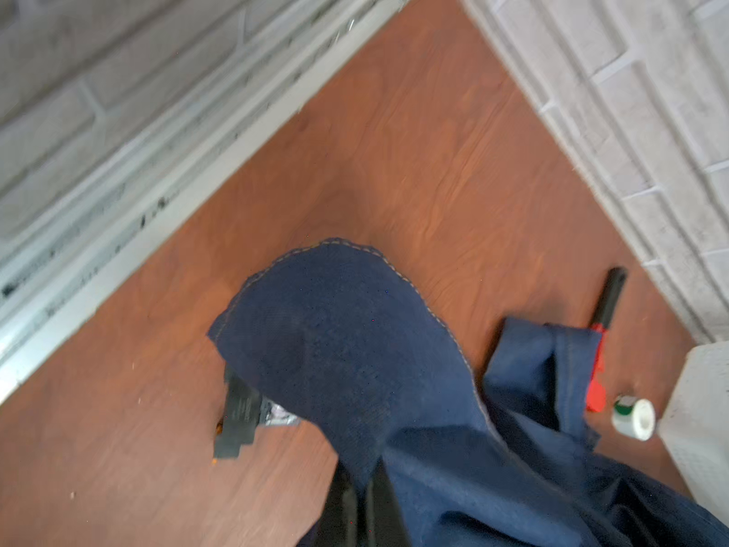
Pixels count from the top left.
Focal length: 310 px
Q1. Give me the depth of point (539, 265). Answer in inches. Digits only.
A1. 17.0

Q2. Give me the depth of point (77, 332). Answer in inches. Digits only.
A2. 8.8

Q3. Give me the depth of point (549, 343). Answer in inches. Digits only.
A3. 14.2

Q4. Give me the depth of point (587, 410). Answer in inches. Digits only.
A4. 16.5

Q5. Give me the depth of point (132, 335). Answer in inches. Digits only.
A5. 9.3

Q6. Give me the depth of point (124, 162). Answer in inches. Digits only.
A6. 11.3

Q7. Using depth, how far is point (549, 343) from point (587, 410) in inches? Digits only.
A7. 5.7

